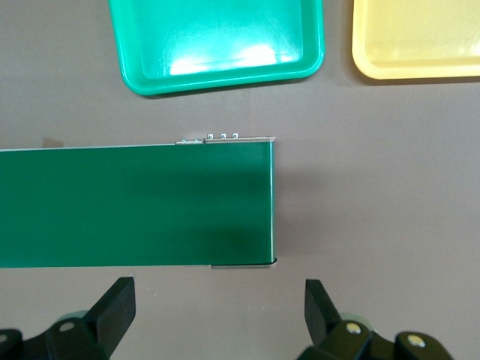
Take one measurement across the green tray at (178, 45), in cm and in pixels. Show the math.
Actual size ≈ 25.3 cm
Edge pixels: (117, 47), (324, 47)
Size in pixels = 324 - 117 = 207 px
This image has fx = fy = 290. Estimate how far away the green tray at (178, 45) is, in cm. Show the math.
Depth = focal length * actual size / size in pixels = 290 * 25.3 / 207 = 35.4 cm
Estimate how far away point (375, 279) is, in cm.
43.5
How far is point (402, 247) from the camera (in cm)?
42.3
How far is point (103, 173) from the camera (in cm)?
33.8
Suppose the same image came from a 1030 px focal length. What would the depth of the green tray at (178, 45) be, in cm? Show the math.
Depth = focal length * actual size / size in pixels = 1030 * 25.3 / 207 = 125.9 cm
